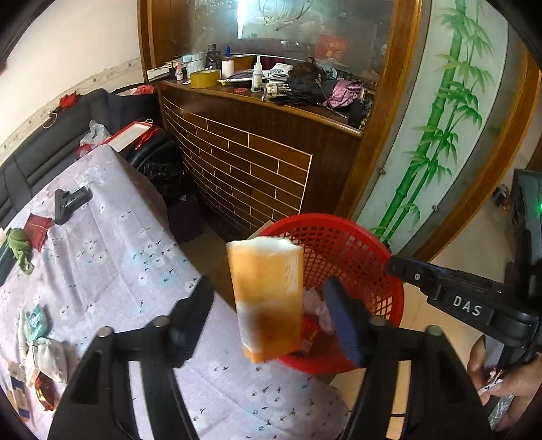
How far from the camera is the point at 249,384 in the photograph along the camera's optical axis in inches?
6.95

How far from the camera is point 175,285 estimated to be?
24.5 centimetres

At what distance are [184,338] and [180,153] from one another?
3.659 ft

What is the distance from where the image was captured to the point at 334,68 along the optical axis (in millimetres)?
422

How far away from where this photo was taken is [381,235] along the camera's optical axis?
645 mm

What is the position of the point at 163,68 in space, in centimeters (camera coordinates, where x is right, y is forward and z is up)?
(-52.0, 69.9, 76.3)

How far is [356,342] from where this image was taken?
0.068m

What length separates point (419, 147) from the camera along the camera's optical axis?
39.5 centimetres

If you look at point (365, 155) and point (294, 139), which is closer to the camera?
point (365, 155)

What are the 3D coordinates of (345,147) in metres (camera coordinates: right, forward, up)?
(0.170, 0.421, 0.173)

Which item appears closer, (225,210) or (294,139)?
(294,139)

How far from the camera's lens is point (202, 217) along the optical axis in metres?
1.178

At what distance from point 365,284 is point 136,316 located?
330mm

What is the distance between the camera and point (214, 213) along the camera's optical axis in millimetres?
1065

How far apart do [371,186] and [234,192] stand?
0.511 meters

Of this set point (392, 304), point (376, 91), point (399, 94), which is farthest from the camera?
point (376, 91)

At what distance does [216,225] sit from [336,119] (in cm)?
88.4
